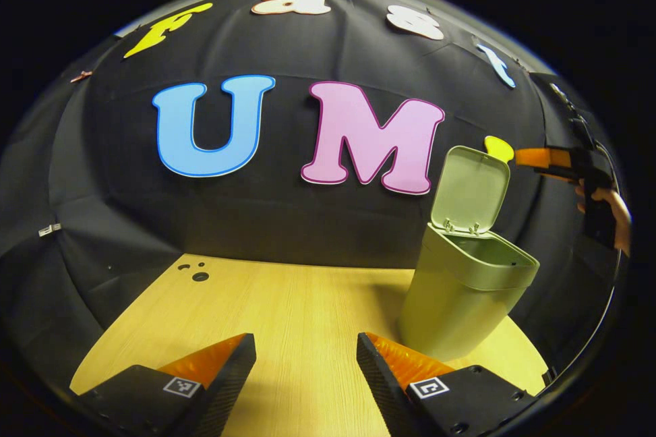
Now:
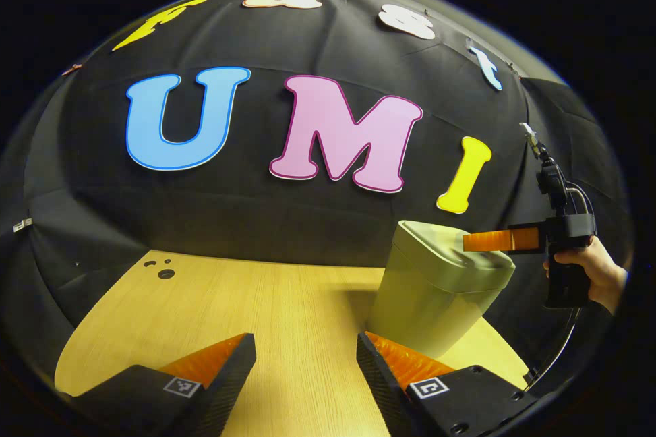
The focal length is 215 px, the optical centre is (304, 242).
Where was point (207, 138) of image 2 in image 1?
[239, 145]
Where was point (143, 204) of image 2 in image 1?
[176, 209]
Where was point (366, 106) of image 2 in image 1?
[390, 110]
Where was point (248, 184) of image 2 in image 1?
[280, 189]
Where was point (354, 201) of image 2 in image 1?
[384, 203]
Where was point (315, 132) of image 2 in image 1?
[343, 137]
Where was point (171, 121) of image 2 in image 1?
[201, 129]
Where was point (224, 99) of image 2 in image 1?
[252, 107]
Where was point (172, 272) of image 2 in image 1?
[207, 275]
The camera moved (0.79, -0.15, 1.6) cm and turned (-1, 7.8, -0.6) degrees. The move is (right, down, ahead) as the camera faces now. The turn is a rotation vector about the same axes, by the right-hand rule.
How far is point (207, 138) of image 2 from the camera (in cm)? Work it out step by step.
Same point in image 1: (239, 145)
Lens distortion: too large to triangulate
Estimated depth: about 39.4 cm
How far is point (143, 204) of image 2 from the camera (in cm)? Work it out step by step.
Same point in image 1: (176, 209)
Lens distortion: too large to triangulate
Estimated depth: about 47.7 cm
